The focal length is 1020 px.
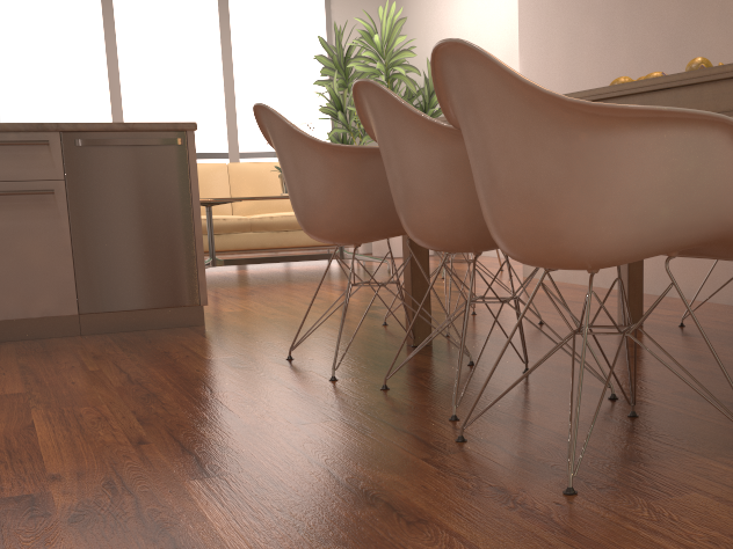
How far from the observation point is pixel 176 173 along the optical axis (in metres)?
4.64

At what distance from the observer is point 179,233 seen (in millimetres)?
4658

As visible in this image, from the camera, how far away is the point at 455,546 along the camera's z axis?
165 centimetres

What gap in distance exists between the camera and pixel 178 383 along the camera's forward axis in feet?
10.7

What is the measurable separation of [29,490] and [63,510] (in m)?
0.19

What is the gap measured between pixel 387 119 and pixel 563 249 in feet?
2.74

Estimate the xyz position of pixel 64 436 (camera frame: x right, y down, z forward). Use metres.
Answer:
(-0.76, 0.41, 2.61)

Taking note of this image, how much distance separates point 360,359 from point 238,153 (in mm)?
6599

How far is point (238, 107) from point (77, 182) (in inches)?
217

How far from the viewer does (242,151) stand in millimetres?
9939

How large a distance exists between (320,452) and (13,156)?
2649 millimetres

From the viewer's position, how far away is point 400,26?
28.5 ft

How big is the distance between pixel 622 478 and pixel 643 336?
1.94 m

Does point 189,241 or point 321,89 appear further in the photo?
point 321,89

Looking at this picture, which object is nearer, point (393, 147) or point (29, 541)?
point (29, 541)

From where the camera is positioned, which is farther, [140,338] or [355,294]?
[355,294]

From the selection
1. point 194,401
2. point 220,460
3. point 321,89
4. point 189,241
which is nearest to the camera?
point 220,460

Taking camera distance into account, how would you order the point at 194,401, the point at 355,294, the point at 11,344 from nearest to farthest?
the point at 194,401
the point at 11,344
the point at 355,294

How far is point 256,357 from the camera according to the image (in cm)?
374

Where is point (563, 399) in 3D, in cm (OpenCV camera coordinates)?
(54, 34, 277)

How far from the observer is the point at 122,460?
7.65 feet

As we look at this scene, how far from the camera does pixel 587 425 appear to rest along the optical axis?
8.00 feet

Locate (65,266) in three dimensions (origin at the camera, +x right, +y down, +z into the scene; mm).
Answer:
(-1278, -24, 4510)
